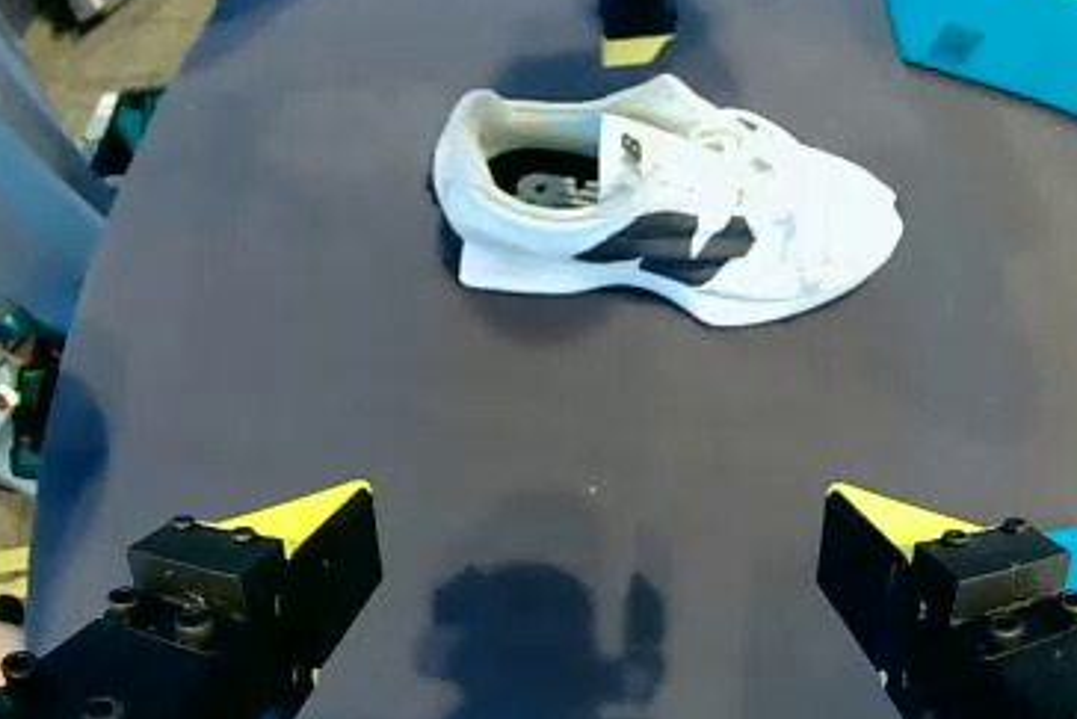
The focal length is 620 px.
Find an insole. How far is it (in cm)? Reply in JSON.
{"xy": [554, 179], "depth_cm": 36.9}
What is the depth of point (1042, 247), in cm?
43.3
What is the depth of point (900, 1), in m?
0.501
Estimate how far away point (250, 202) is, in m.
0.396
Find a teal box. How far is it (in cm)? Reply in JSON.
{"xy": [1075, 36], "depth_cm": 41.1}
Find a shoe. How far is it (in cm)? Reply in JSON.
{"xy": [655, 190], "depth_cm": 30.2}
